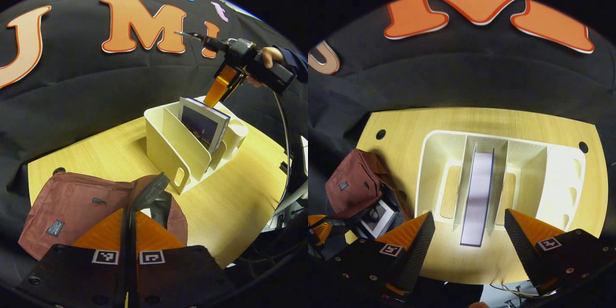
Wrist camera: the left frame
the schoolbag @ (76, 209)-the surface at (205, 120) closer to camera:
The schoolbag @ (76, 209).
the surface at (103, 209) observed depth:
300 mm.
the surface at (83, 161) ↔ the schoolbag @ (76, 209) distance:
277 mm.
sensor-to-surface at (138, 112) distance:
656 mm.
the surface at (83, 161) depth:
514 mm.
